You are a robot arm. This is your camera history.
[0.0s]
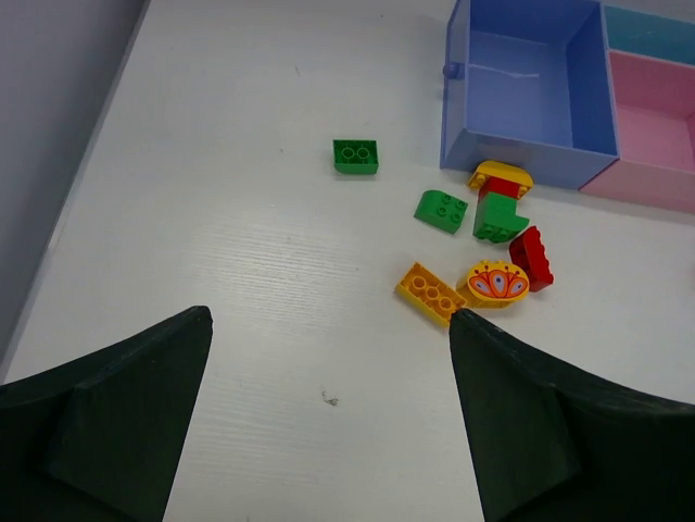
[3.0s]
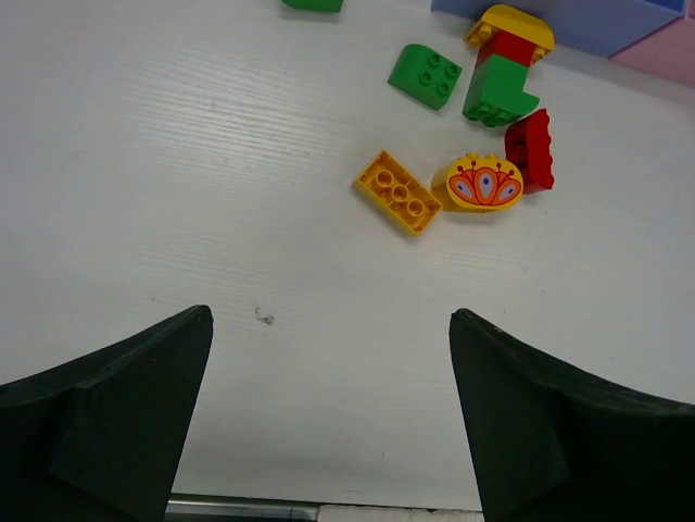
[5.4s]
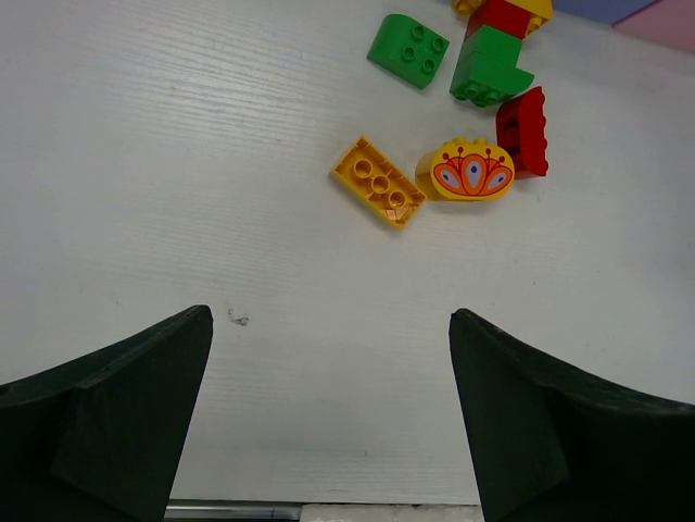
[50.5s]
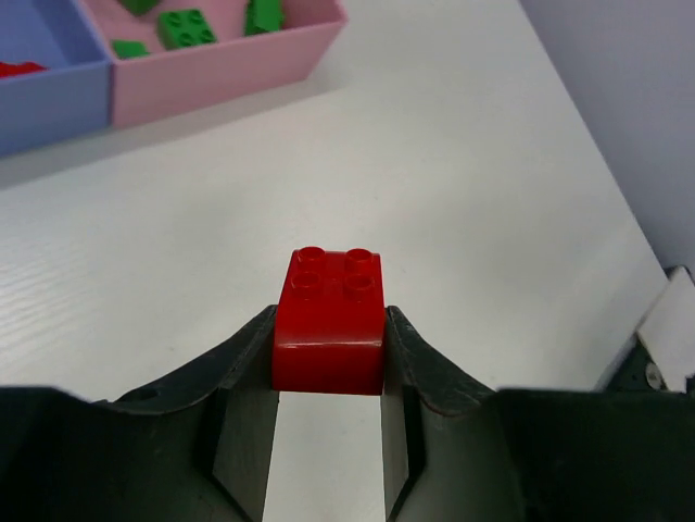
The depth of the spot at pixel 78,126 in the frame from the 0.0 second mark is 48 cm.
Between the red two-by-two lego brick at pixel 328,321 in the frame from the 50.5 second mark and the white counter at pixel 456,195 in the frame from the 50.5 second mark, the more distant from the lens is the white counter.
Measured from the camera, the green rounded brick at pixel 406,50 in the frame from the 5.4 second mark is 28 cm away.
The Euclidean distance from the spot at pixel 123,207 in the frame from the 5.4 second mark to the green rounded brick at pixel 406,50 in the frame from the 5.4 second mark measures 22 cm.
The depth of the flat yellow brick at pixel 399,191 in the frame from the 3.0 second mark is 32 cm.
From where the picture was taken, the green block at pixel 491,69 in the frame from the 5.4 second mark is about 29 cm away.
